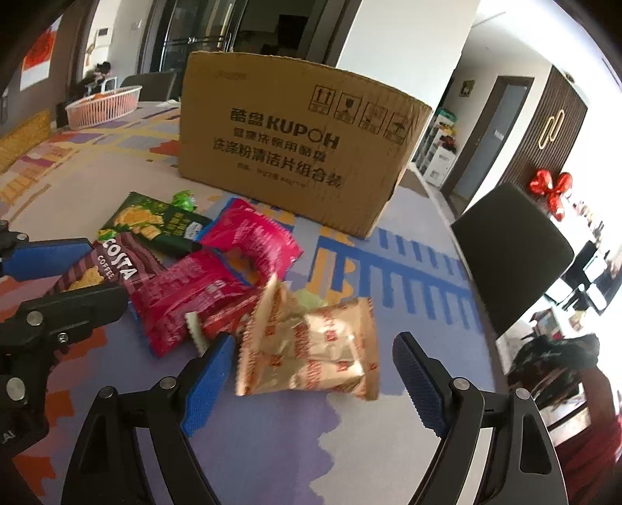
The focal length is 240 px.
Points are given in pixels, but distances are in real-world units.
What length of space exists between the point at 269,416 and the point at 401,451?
8.6 cm

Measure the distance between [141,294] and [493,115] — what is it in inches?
151.15

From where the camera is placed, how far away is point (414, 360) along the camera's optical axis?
0.086 metres

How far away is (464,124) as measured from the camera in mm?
2560

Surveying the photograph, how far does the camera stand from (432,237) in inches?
11.90

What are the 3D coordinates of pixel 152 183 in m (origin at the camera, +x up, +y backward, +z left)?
(0.097, -0.219, 0.186)

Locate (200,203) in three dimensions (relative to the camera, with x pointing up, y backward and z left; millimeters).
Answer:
(64, -215, 114)

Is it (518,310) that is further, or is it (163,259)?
(518,310)

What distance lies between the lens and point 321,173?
0.661 ft

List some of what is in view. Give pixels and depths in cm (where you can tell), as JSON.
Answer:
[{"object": "gold packet", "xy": [315, 349], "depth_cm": 11.1}, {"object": "Costa biscuit packet", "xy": [97, 271]}]

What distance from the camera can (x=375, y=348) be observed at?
0.135 meters

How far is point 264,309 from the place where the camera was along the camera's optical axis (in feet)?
0.407

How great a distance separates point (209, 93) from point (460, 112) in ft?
13.771

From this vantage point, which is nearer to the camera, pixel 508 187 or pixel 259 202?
pixel 259 202

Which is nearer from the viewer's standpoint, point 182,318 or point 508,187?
point 182,318

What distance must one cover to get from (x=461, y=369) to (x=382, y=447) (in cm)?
10.2

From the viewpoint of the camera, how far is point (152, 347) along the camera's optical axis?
0.352ft

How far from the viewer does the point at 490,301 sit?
49.9 cm
